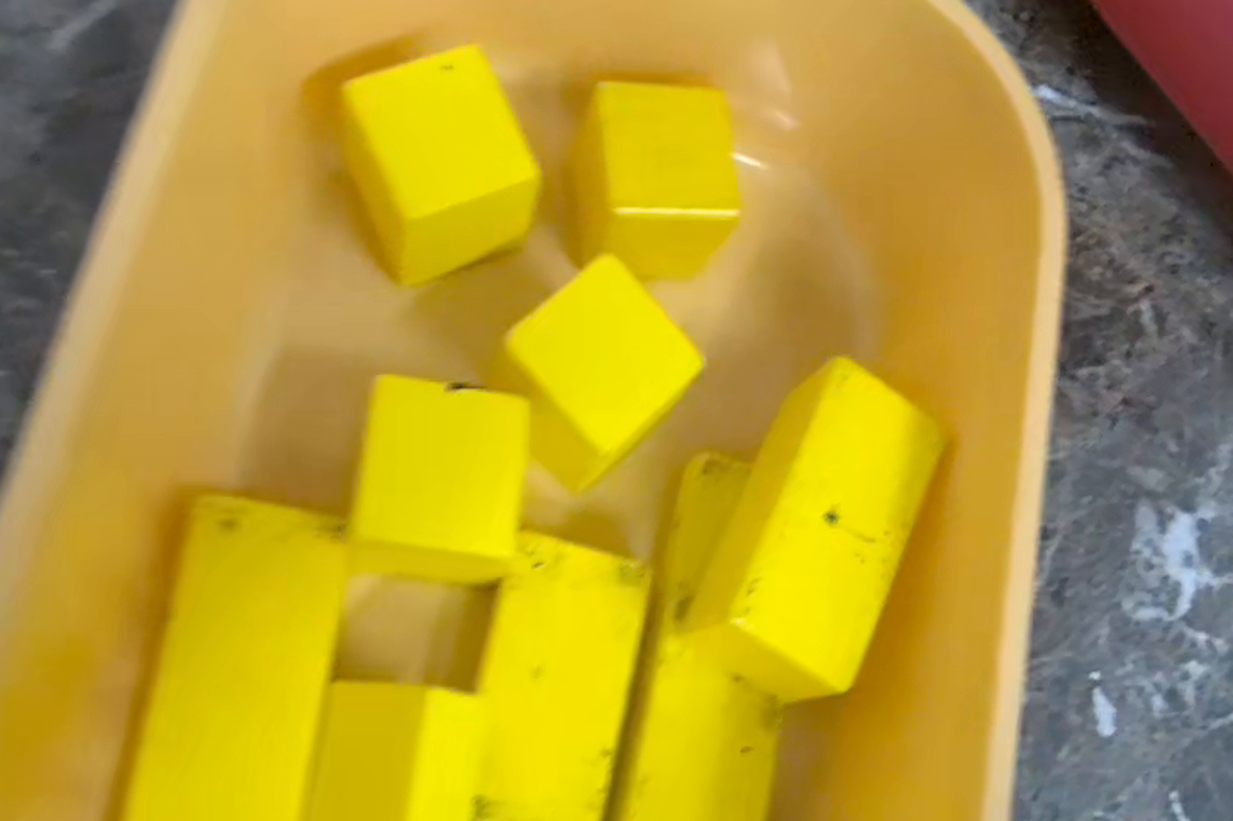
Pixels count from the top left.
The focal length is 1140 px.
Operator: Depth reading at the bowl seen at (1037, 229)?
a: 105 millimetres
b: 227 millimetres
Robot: b: 227 millimetres
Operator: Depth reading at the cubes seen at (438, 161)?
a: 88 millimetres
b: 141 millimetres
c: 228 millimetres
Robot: c: 228 millimetres
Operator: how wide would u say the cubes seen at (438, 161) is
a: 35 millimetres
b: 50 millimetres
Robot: a: 35 millimetres
